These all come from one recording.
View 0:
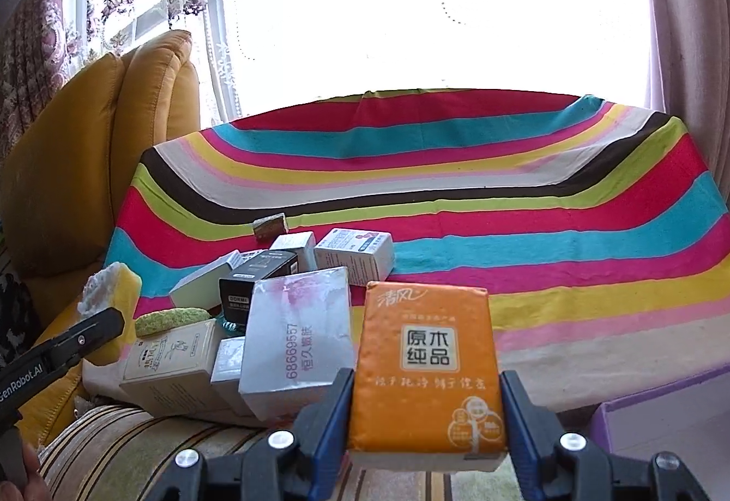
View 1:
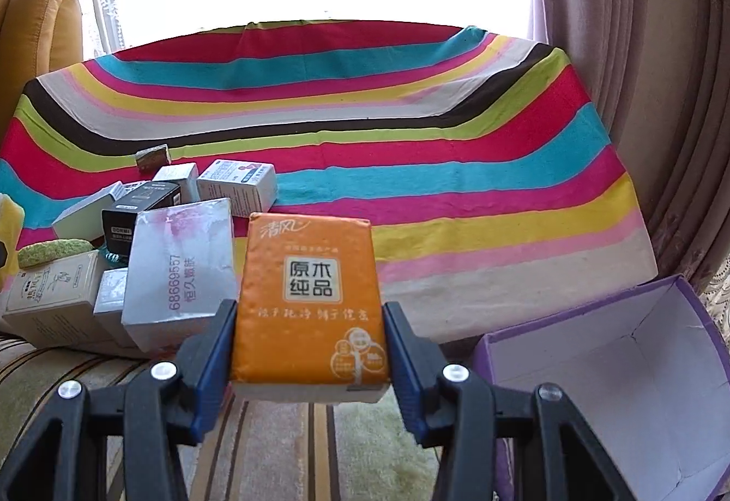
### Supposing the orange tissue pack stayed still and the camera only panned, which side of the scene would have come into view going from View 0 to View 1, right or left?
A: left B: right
B

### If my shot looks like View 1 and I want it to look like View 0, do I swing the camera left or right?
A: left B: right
A

